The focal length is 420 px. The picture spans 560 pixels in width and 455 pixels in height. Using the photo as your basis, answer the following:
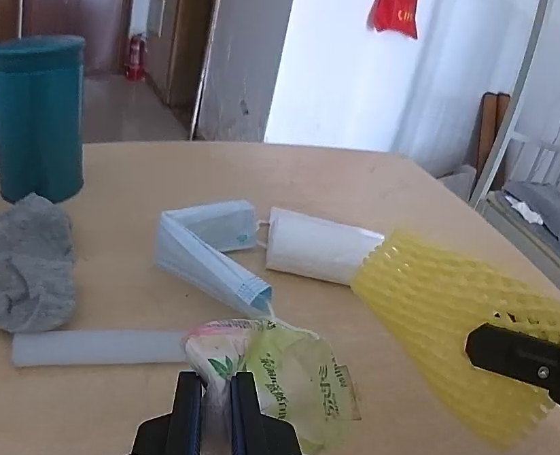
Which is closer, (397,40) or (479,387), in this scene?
(479,387)

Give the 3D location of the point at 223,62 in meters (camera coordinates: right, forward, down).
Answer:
(-0.268, 2.076, -0.872)

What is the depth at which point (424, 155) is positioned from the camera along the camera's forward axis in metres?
2.283

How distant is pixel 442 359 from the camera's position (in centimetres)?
17.2

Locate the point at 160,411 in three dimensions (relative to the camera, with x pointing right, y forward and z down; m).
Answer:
(-0.063, 0.202, 0.098)

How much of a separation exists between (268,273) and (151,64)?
11.787 feet

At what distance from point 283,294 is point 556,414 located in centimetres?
25.9

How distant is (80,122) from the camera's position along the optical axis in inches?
13.46

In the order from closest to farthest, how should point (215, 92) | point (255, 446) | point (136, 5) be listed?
point (255, 446) < point (215, 92) < point (136, 5)

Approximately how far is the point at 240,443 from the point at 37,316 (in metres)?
0.182

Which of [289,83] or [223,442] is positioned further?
[289,83]

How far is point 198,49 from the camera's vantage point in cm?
277.0

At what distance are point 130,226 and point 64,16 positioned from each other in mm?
3849

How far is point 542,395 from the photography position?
5.68 inches

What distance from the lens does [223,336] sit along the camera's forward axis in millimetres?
132

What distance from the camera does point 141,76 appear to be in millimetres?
3594

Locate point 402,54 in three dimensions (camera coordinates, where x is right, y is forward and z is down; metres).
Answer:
(0.604, 1.825, -0.825)

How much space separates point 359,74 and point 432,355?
180.2 centimetres

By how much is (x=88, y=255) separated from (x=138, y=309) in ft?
0.232

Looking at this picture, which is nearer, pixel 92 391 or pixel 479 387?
pixel 479 387

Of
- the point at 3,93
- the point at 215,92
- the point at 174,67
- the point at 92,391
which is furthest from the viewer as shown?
the point at 174,67

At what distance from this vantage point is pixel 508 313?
0.536 feet

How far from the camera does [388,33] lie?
67.95 inches
